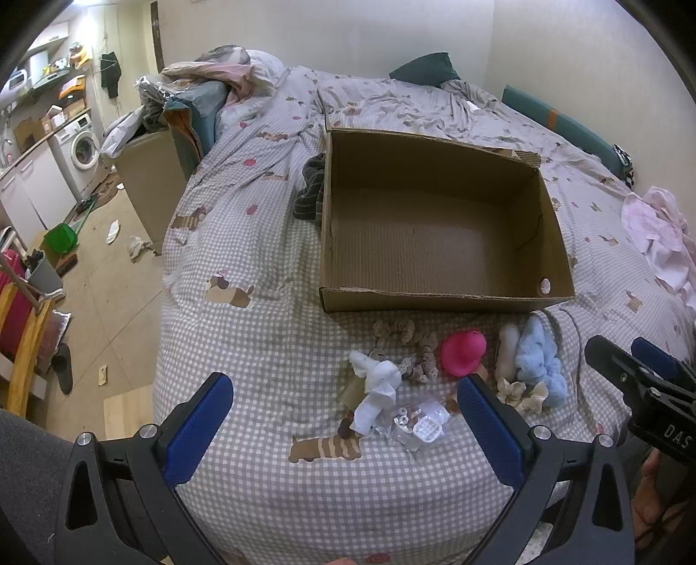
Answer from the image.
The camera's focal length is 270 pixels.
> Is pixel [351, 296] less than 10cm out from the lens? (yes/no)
no
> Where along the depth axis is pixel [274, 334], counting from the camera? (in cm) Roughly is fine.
27cm
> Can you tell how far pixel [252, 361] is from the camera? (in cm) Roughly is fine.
25cm
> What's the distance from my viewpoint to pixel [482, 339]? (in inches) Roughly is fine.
9in
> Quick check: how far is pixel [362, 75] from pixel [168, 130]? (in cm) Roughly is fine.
128cm
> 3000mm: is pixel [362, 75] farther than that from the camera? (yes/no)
no
